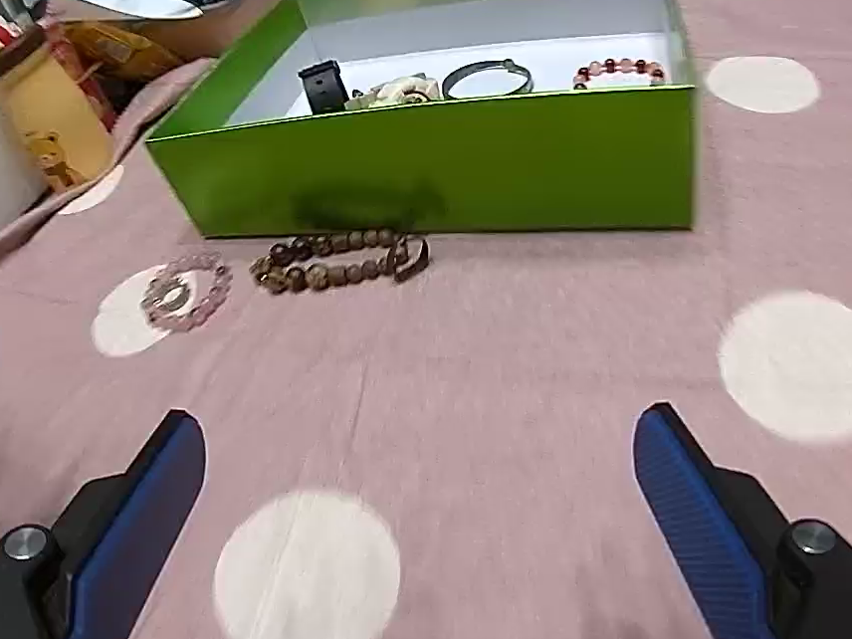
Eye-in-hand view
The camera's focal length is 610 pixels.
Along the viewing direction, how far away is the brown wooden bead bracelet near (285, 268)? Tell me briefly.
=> Somewhere near 31.8 centimetres.
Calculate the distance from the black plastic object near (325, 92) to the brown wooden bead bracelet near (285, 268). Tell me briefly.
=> I get 9.7 centimetres.
